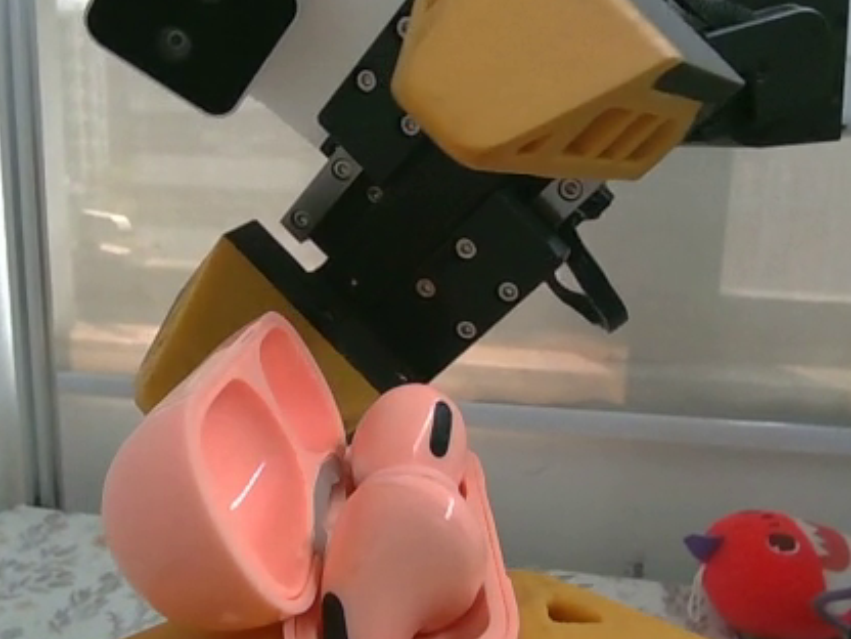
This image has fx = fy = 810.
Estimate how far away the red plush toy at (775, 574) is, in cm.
62.6
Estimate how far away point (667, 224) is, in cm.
77.9
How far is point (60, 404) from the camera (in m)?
0.888
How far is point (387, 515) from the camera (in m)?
0.072
